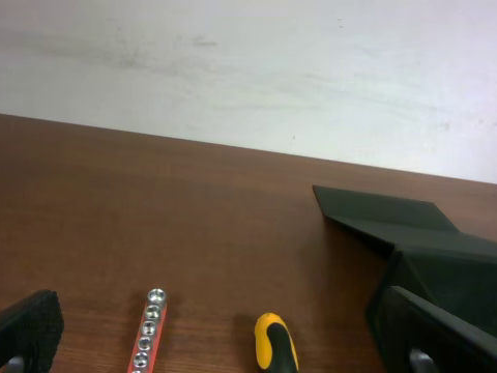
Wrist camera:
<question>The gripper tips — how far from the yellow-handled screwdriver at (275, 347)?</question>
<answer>About 17.3 centimeters.</answer>
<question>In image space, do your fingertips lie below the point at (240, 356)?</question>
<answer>No.</answer>
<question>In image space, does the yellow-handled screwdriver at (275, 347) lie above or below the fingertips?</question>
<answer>Below.</answer>
